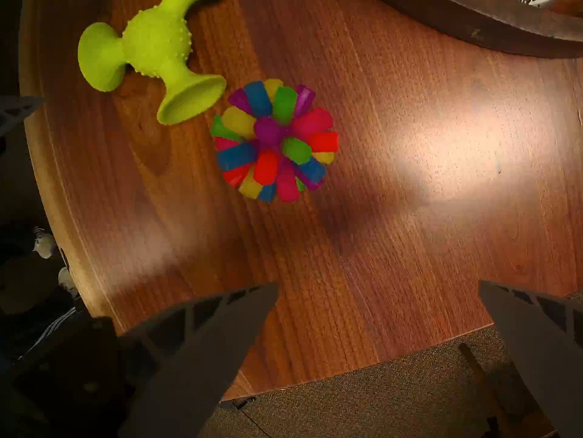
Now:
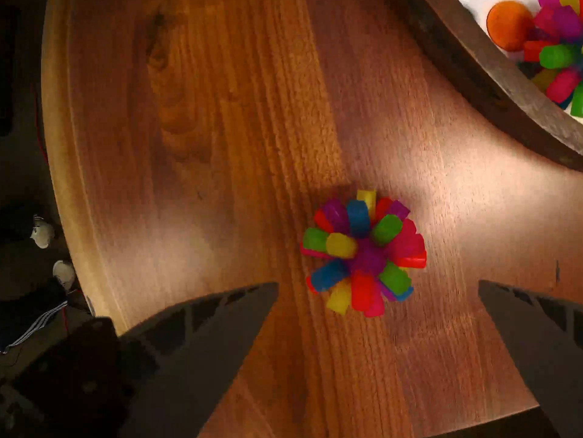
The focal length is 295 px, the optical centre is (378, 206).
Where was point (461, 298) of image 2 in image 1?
[399, 199]
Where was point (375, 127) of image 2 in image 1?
[288, 33]
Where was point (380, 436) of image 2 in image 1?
[344, 360]
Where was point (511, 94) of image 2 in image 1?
out of view
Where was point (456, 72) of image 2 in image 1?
out of view
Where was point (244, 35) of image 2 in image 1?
out of view
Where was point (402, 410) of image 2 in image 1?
[360, 327]
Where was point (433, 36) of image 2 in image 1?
out of view
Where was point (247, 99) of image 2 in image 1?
hidden
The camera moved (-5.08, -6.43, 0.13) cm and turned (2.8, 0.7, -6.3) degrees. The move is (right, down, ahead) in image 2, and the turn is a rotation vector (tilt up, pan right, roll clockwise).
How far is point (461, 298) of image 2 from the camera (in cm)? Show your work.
Match in image 1: (399, 199)
Lens distortion: small
Corrected for the turn = (399, 199) rotated by (-2.8, -0.7, 6.3) degrees = (395, 216)
Disparity in y = 216 − 298 = -82 px
Pixels from centre = 216 − 206 = 10 px
Depth = (focal length × move down − pixels from centre × move ahead) / disparity = (295 × (-6.43) − 10 × 0.13) / (-82) = (-1896.85 − 1.3) / (-82) = -1898.15 / (-82) = 23.1 cm
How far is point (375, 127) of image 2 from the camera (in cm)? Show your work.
Match in image 1: (288, 33)
Lens distortion: too large to triangulate
Depth ≈ 20.0 cm
